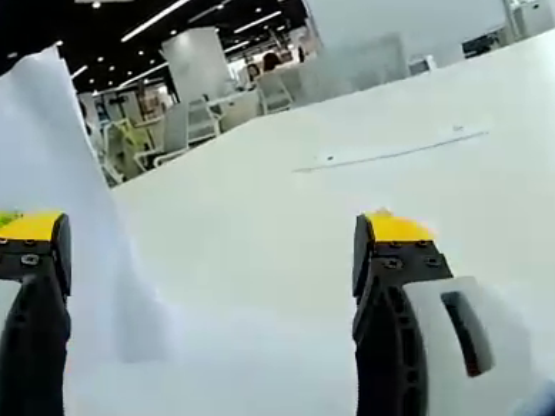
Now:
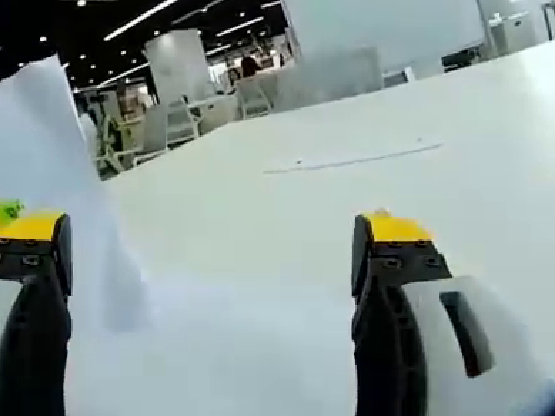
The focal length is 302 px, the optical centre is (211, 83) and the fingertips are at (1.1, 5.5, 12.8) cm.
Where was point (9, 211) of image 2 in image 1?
[7, 221]
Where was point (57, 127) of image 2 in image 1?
[59, 125]
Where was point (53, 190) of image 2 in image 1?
[55, 194]
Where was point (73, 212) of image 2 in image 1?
[72, 215]
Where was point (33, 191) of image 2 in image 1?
[34, 197]
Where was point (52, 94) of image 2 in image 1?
[51, 89]
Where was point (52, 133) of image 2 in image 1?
[54, 132]
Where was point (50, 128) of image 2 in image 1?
[52, 127]
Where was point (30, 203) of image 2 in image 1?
[30, 209]
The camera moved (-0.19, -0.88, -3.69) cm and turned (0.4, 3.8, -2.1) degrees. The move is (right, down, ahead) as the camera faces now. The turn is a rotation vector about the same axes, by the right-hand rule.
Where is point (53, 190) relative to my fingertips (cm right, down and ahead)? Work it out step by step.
Same point in image 1: (55, 194)
Lens distortion: significant, but it mostly cancels in the depth
Without the rotation = (55, 194) rotated by (-0.4, -3.8, 2.1) degrees = (24, 194)
Shift in x = 24 - 53 = -29 px
Pixels from centre = 24 - 211 = -187 px
Depth = (focal length × move right - pixels from centre × move ahead) / shift = (302 × (-0.19) - (-187) × (-3.69)) / (-29) = (-57.38 - 690.03) / (-29) = -747.41 / (-29) = 25.8 cm
Right of the camera ≈ -15.9 cm
Down from the camera ≈ 10.7 cm
Offset = (right, down, depth) - fingertips = (-15.9, 10.7, 25.8) - (1.1, 5.5, 12.8) = (-17.0, 5.2, 13.0) cm
Between the fingers? no
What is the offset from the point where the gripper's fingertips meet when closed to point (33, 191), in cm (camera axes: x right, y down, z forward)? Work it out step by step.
Same point in image 1: (34, 197)
Lens distortion: significant, but it mostly cancels in the depth
Without the rotation = (34, 197) rotated by (-0.4, -3.8, 2.1) degrees = (1, 197)
Shift in x = 1 - 33 = -32 px
Pixels from centre = 1 - 211 = -210 px
Depth = (focal length × move right - pixels from centre × move ahead) / shift = (302 × (-0.19) - (-210) × (-3.69)) / (-32) = (-57.38 - 774.9) / (-32) = -832.28 / (-32) = 26.0 cm
Right of the camera ≈ -18.6 cm
Down from the camera ≈ 11.3 cm
Offset = (right, down, depth) - fingertips = (-18.6, 11.3, 26.0) - (1.1, 5.5, 12.8) = (-19.7, 5.8, 13.2) cm
Between the fingers? no
